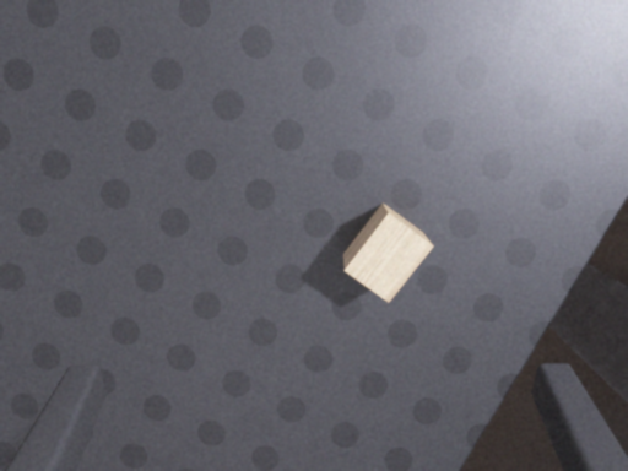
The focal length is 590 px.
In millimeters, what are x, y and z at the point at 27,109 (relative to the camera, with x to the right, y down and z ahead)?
(-172, -76, 356)

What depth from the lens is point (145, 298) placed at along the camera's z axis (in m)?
0.378

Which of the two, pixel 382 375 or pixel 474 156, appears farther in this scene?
pixel 382 375

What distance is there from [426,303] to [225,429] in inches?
6.20

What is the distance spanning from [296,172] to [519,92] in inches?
5.47

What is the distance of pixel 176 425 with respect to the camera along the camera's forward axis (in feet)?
1.296

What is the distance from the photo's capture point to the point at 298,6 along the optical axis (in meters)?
0.340

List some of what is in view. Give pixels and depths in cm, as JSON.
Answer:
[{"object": "block", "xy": [385, 253], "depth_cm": 32.8}]

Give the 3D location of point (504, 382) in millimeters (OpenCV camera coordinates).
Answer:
(123, 94, 382)

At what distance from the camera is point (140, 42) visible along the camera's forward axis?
34.7 cm

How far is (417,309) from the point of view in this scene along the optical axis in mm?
374

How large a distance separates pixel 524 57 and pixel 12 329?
0.359 meters

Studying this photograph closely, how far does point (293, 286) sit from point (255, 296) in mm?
25

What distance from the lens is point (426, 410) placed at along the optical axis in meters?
0.388

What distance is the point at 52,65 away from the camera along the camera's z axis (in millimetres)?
351

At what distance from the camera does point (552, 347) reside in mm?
728

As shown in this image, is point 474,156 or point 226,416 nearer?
point 474,156

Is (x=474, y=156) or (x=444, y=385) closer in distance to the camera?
(x=474, y=156)
